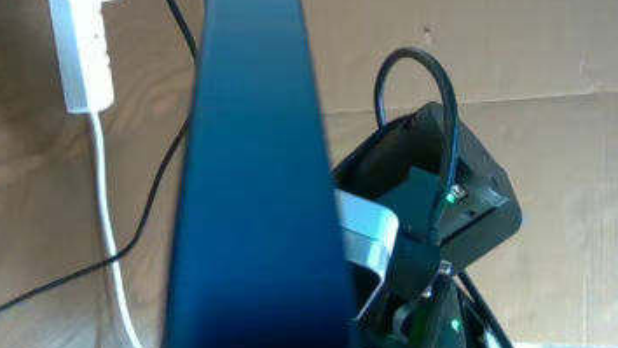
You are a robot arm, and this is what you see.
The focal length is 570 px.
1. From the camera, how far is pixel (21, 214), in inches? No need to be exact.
Pixel (21, 214) sits about 17 in away.
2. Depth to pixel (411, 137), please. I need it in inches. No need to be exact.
Looks like 10 in.
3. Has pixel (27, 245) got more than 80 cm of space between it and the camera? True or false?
False
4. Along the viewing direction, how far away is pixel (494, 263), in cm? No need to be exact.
About 100 cm.
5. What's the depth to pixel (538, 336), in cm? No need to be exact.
Maybe 103 cm.
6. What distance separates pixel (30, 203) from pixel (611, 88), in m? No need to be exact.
Looks like 0.83 m.
